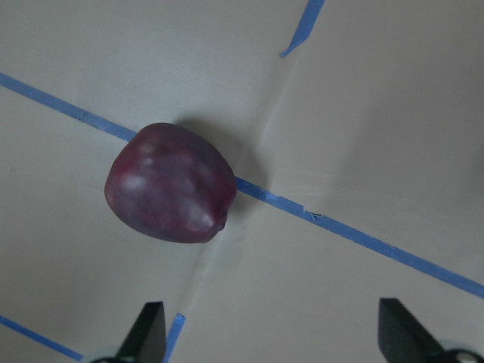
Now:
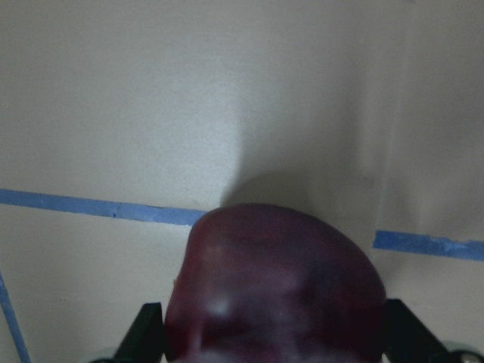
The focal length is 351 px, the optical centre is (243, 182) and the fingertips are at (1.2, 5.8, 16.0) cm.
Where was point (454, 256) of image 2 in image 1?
[270, 203]
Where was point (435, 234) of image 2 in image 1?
[264, 187]
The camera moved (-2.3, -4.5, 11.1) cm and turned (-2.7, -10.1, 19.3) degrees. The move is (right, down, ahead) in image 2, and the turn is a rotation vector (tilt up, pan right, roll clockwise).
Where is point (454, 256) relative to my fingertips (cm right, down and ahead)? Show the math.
In image 1: (270, 203)
Lens distortion: small
With the camera's turn undone = (270, 203) rotated by (2.7, 10.1, -19.3) degrees = (335, 166)
Parallax in x = 335 - 454 = -119 px
Pixels from centre = 335 - 243 = 92 px
Depth = (focal length * move right - pixels from centre * move ahead) / parallax = (351 * (-2.3) - 92 * 11.1) / (-119) = (-807.3 - 1021.2) / (-119) = -1828.5 / (-119) = 15.4 cm
Right of the camera = (x - centre x) * depth / focal length = (454 - 243) * 15.4 / 351 = 9.3 cm
Down from the camera = (y - centre y) * depth / focal length = (256 - 182) * 15.4 / 351 = 3.2 cm
Offset = (right, down, depth) - fingertips = (9.3, 3.2, 15.4) - (1.2, 5.8, 16.0) = (8.1, -2.6, -0.6) cm
Between the fingers? no
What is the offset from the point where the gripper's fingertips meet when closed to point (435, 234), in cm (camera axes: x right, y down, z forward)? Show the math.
In image 1: (264, 187)
Lens distortion: small
With the camera's turn undone = (264, 187) rotated by (2.7, 10.1, -19.3) degrees = (324, 153)
Parallax in x = 324 - 435 = -111 px
Pixels from centre = 324 - 243 = 81 px
Depth = (focal length * move right - pixels from centre * move ahead) / parallax = (351 * (-2.3) - 81 * 11.1) / (-111) = (-807.3 - 899.1) / (-111) = -1706.4 / (-111) = 15.4 cm
Right of the camera = (x - centre x) * depth / focal length = (435 - 243) * 15.4 / 351 = 8.4 cm
Down from the camera = (y - centre y) * depth / focal length = (234 - 182) * 15.4 / 351 = 2.3 cm
Offset = (right, down, depth) - fingertips = (8.4, 2.3, 15.4) - (1.2, 5.8, 16.0) = (7.2, -3.5, -0.6) cm
Between the fingers? no
